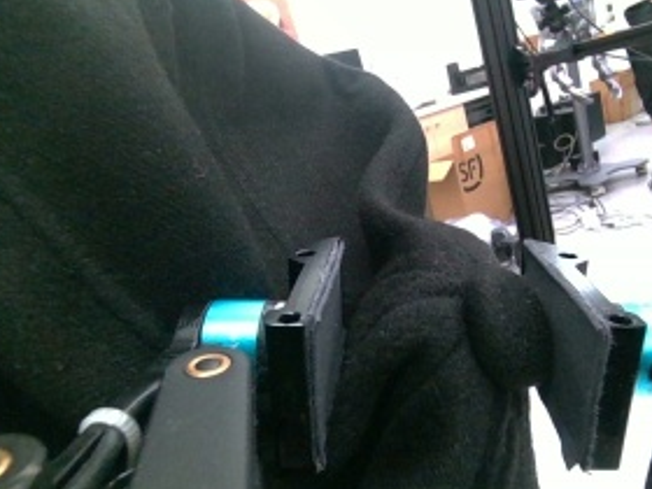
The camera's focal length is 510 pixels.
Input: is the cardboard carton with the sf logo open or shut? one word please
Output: open
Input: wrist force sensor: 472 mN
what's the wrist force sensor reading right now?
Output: 472 mN
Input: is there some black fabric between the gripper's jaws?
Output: yes, there is
Input: I'm trying to tell which is farther from the camera, pixel [567, 119] or the spot at [124, 189].
Output: Pixel [567, 119].
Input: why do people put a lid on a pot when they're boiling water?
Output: it keeps the heat in so the water boils faster.
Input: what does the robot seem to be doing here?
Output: it seems to be gripping or handling a piece of dark cloth or clothing.
